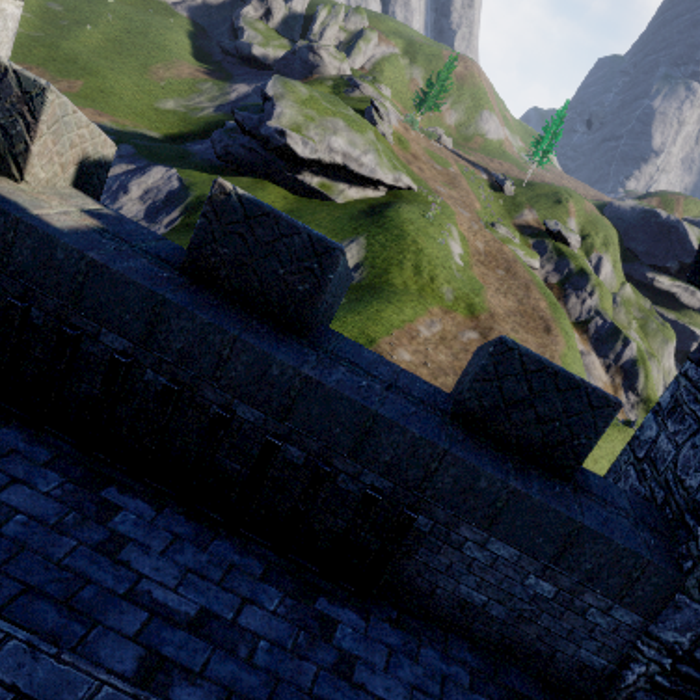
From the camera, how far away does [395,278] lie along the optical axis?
39.2 metres

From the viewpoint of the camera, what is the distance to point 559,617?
17.6 feet

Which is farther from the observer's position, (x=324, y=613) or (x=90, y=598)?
(x=324, y=613)

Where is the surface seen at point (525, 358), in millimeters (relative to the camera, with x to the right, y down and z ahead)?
(1669, 77, 5414)

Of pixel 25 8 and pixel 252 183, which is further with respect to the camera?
pixel 25 8

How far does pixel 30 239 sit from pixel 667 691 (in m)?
7.11

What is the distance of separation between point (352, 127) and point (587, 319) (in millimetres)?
26362

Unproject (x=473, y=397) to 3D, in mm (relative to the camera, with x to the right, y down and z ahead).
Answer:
(1220, 458, 5649)

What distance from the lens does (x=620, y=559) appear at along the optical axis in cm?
506

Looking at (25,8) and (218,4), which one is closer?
(25,8)

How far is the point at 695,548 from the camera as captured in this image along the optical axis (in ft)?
16.3

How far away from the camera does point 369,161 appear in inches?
1845

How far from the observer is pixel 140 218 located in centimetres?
4394

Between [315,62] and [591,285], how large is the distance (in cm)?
3849

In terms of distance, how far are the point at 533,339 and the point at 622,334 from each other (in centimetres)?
1564

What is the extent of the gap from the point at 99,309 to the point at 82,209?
53.0 inches

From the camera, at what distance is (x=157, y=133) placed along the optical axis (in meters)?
60.3

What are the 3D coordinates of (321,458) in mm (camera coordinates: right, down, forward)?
(-224, 971, 5403)

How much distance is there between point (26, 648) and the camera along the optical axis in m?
3.04

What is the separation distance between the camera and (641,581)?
508 cm

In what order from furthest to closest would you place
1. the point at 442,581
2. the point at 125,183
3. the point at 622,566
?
the point at 125,183, the point at 442,581, the point at 622,566

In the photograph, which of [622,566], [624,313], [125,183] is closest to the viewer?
[622,566]

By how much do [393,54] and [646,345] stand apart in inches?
1945
